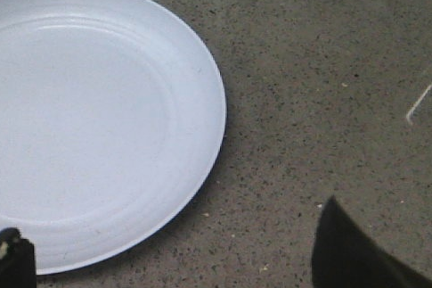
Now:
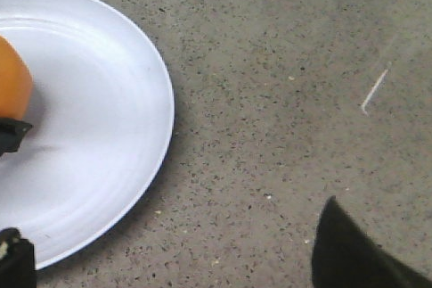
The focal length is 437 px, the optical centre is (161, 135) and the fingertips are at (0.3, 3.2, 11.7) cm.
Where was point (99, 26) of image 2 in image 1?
[150, 26]
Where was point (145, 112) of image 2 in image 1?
[196, 114]
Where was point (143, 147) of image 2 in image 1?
[193, 148]
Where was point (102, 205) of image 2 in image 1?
[152, 205]
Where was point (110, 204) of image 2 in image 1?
[159, 204]
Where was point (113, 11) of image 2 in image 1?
[165, 11]
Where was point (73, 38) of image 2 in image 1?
[125, 38]
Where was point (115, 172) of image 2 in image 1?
[164, 172]
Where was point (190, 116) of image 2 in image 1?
[239, 119]
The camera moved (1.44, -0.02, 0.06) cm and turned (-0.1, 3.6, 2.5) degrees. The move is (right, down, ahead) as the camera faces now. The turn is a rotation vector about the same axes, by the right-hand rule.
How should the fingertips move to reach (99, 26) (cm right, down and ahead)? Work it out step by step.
In image 1: (150, 26)
Lens distortion: small
With the camera's turn undone = (150, 26) rotated by (0.1, -3.6, -2.5) degrees = (118, 26)
Shift in x = 118 - 99 = 19 px
Pixels from centre = 118 - 161 = -43 px
Depth = (focal length * move right - pixels from centre * move ahead) / shift = (437 * 1.44 - (-43) * 0.06) / 19 = (629.28 - (-2.58)) / 19 = 631.86 / 19 = 33.3 cm
Right of the camera = (x - centre x) * depth / focal length = (99 - 161) * 33.3 / 437 = -4.7 cm
Down from the camera = (y - centre y) * depth / focal length = (26 - 135) * 33.3 / 437 = -8.3 cm
From the fingertips = (right, down, depth) - fingertips = (-4.7, -8.3, 33.3) - (0.3, 3.2, 11.7) = (-5.0, -11.5, 21.6) cm
Between the fingers? no
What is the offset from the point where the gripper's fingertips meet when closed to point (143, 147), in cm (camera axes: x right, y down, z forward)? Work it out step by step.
In image 1: (193, 148)
Lens distortion: small
With the camera's turn undone = (193, 148) rotated by (0.1, -3.6, -2.5) degrees = (166, 146)
Shift in x = 166 - 143 = 23 px
Pixels from centre = 166 - 161 = 5 px
Depth = (focal length * move right - pixels from centre * move ahead) / shift = (437 * 1.44 - 5 * 0.06) / 23 = (629.28 - 0.3) / 23 = 628.98 / 23 = 27.3 cm
Right of the camera = (x - centre x) * depth / focal length = (143 - 161) * 27.3 / 437 = -1.1 cm
Down from the camera = (y - centre y) * depth / focal length = (147 - 135) * 27.3 / 437 = 0.7 cm
From the fingertips = (right, down, depth) - fingertips = (-1.1, 0.7, 27.3) - (0.3, 3.2, 11.7) = (-1.4, -2.5, 15.6) cm
Between the fingers? no
